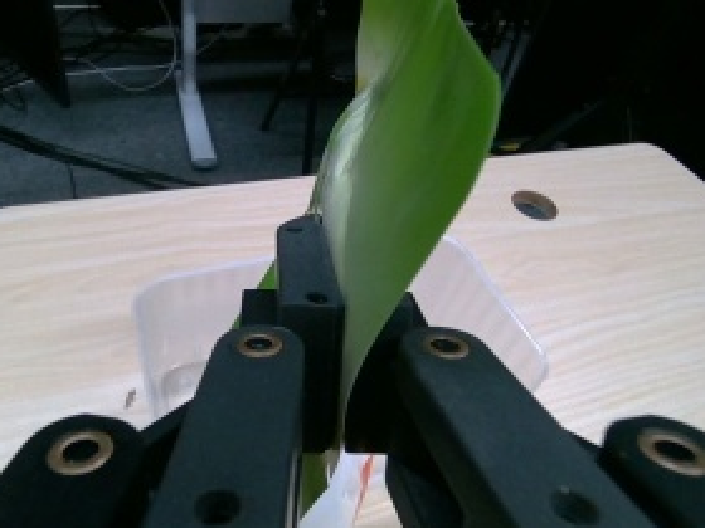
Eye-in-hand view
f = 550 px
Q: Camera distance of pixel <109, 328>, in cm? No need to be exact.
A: 40 cm.
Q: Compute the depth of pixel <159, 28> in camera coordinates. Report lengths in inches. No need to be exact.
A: 73 in.
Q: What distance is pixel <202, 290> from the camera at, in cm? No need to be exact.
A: 35 cm.
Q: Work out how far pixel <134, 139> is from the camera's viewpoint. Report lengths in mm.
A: 1495 mm.
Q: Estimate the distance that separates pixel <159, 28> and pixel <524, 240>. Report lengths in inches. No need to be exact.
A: 69 in.
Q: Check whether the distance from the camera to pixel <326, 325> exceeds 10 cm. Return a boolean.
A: False
